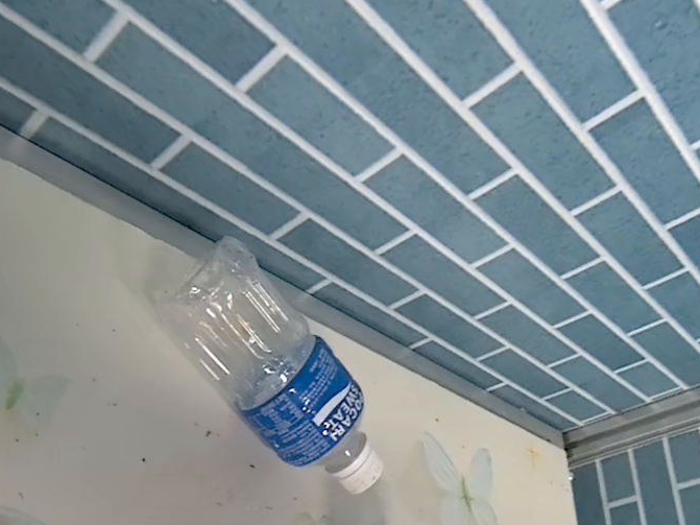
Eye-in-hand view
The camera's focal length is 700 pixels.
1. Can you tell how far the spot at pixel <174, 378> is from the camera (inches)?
16.0 in
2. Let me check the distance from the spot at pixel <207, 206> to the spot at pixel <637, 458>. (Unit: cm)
56.7 cm
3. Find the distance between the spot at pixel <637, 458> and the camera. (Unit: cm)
76.6 cm
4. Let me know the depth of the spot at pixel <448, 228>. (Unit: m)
0.501 m
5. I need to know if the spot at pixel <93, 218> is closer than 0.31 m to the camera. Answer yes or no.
No
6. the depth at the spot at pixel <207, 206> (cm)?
48.0 cm
